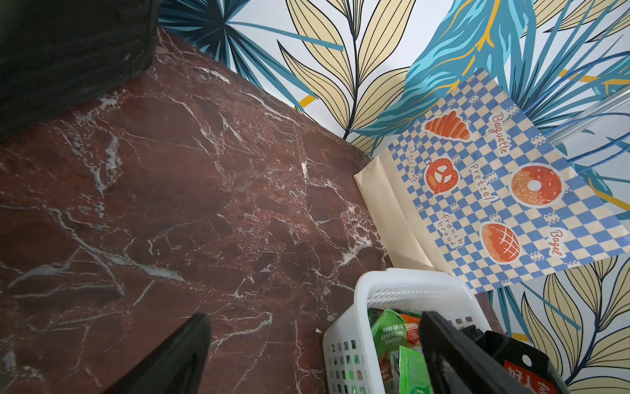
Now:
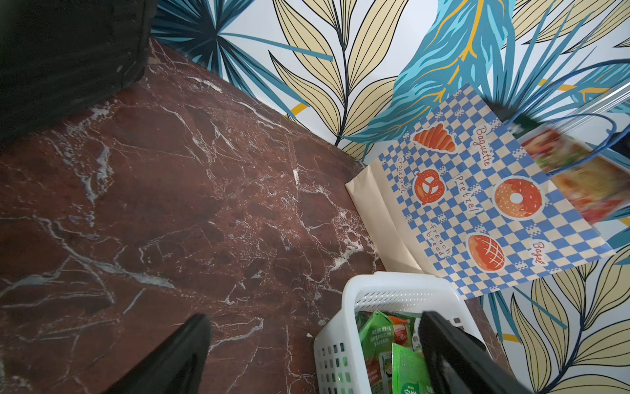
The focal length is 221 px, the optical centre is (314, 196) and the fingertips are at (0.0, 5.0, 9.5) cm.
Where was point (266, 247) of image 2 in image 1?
[275, 240]
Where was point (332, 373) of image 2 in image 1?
[343, 370]
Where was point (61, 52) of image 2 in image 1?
[68, 38]
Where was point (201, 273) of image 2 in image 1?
[210, 267]
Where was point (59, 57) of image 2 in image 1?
[67, 43]
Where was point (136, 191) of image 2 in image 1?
[145, 182]
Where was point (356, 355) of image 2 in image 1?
[369, 353]
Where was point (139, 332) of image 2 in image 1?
[148, 324]
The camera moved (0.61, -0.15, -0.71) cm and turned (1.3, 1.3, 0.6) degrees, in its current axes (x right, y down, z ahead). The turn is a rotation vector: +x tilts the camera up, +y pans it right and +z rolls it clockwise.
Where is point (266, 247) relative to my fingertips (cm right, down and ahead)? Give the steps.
Match in image 1: (275, 240)
Lens distortion: small
Corrected for the turn = (275, 240) rotated by (-1.3, -1.3, -0.6) degrees = (270, 246)
Shift in x = 270 - 266 = 4 px, too small to triangulate
Depth: about 29.7 cm
Right of the camera: about -6.5 cm
Down from the camera: about 6.4 cm
Offset = (right, down, depth) - fingertips = (-6.5, 6.4, 29.7) - (0.0, 5.0, 9.5) = (-6.5, 1.4, 20.2) cm
Would closing now pinch that exact spot? no
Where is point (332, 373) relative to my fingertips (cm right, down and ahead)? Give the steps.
Match in image 1: (343, 370)
Lens distortion: small
Corrected for the turn = (343, 370) rotated by (-1.3, -1.3, -0.6) degrees = (340, 377)
Shift in x = 340 - 332 = 8 px, too small to triangulate
Depth: about 21.6 cm
Right of the camera: about 1.8 cm
Down from the camera: about 16.3 cm
Offset = (right, down, depth) - fingertips = (1.8, 16.3, 21.6) - (0.0, 5.0, 9.5) = (1.8, 11.3, 12.1) cm
Would closing now pinch that exact spot? no
